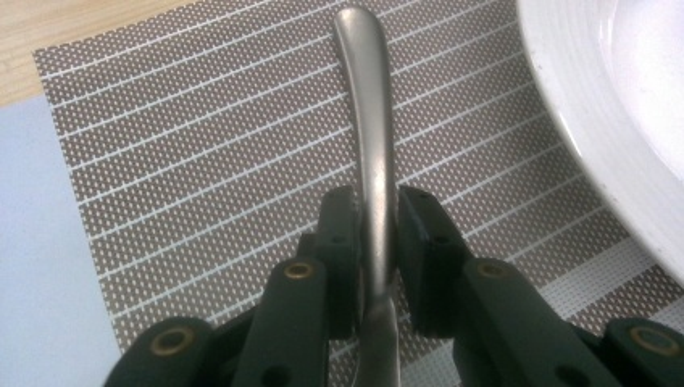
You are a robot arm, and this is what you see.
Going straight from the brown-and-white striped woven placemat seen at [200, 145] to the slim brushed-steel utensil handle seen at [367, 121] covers 0.06 metres.
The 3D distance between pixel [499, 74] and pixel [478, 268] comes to 0.09 metres.
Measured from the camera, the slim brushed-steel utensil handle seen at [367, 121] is 0.11 metres away.
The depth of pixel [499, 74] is 0.13 metres.
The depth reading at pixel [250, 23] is 0.13 metres.
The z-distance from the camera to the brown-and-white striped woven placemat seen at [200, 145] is 0.12 metres.
